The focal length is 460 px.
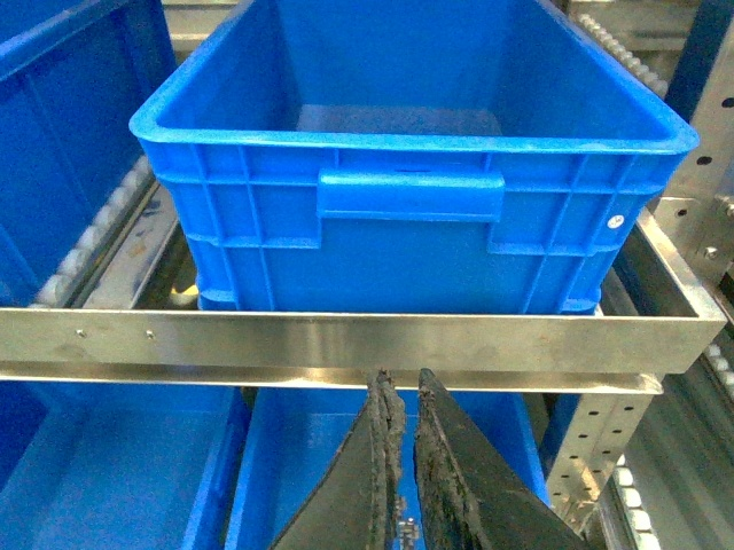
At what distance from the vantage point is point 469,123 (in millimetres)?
631

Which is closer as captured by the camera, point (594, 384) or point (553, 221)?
point (553, 221)

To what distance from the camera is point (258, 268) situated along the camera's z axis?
322 millimetres

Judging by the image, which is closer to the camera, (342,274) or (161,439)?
(342,274)

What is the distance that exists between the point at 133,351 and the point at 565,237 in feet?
1.139

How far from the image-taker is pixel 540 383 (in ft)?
1.297

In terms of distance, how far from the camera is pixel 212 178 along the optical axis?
271 millimetres

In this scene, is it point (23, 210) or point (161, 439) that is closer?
point (23, 210)

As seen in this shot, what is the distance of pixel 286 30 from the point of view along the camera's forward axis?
0.610 m

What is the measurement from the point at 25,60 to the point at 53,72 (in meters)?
0.044

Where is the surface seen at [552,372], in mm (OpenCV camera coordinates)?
(159, 80, 391)

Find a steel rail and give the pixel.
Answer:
(343, 338)

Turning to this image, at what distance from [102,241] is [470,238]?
0.381m

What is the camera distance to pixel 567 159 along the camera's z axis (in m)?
0.257

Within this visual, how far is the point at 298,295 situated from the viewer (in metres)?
0.340

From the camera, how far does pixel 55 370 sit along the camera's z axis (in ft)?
1.309

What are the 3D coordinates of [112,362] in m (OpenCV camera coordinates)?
(-0.220, 0.071, 0.393)

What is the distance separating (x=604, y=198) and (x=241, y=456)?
2.341 ft
